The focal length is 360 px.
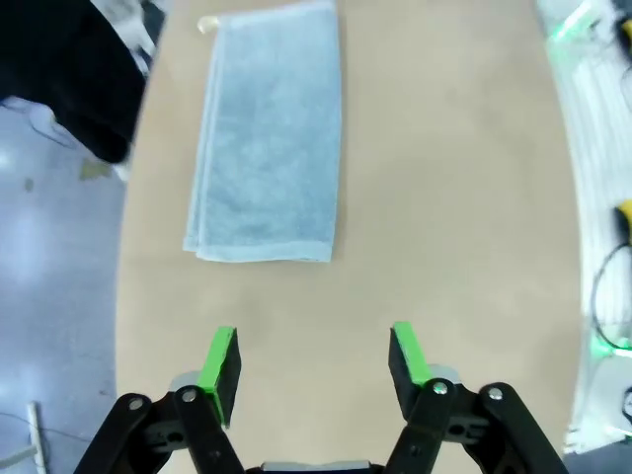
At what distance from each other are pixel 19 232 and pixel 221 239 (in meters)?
1.737

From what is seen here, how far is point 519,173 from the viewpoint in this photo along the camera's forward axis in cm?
39.5

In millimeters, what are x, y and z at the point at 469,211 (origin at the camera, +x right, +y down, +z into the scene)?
(183, -38, 393)

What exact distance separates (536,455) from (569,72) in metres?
0.793

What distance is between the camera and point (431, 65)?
0.418 metres

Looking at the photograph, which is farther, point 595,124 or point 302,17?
point 595,124

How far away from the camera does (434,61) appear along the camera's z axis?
0.419 metres

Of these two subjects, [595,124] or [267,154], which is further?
[595,124]

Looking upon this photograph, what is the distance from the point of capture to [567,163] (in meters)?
0.391

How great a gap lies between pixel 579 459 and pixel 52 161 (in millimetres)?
2230

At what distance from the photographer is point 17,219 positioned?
141.9 centimetres

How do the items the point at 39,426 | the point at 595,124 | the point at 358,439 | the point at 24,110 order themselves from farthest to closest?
the point at 24,110 > the point at 39,426 > the point at 595,124 > the point at 358,439

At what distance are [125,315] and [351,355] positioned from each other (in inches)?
11.05

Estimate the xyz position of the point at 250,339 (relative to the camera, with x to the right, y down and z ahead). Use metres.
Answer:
(-0.071, 0.107, 0.391)

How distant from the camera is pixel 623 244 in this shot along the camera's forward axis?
1.621ft

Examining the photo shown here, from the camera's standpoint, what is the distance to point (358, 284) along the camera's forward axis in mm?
391

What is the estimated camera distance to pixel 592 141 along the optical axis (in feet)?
1.741
